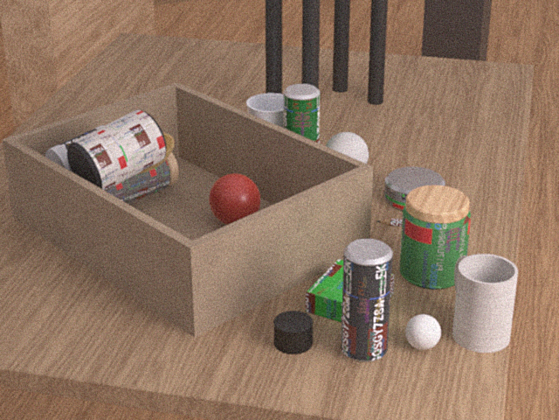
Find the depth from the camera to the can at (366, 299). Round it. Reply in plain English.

Maybe 4 feet.

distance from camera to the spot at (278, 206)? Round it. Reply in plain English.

It's roughly 4 feet from the lens.

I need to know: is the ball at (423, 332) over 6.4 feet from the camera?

No

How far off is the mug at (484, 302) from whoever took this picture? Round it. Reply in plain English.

Depth: 4 feet.

